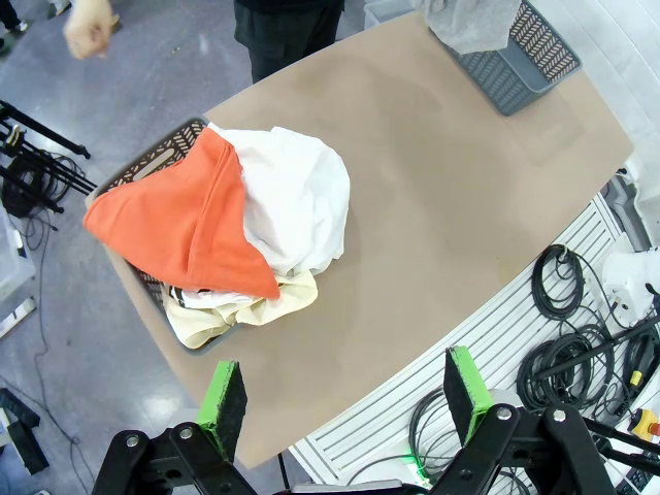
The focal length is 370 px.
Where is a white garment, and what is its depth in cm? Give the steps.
Position in the image: (296, 183)
Opposite edges: (271, 130), (318, 272)
Size in pixels = sqrt((318 - 271)**2 + (272 - 130)**2) = 150 px
True size ~ 22.1 cm
Distance from the camera = focal length * true size / size in pixels = 370 * 22.1 / 150 = 54.5 cm
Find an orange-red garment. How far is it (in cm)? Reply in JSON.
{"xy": [172, 221], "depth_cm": 44.4}
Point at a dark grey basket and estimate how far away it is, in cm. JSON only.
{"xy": [517, 74], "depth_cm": 58.9}
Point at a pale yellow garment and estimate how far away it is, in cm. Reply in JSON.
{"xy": [196, 325], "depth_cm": 46.7}
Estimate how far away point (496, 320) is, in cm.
78.0
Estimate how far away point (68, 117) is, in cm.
154.2
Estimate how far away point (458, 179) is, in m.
0.675
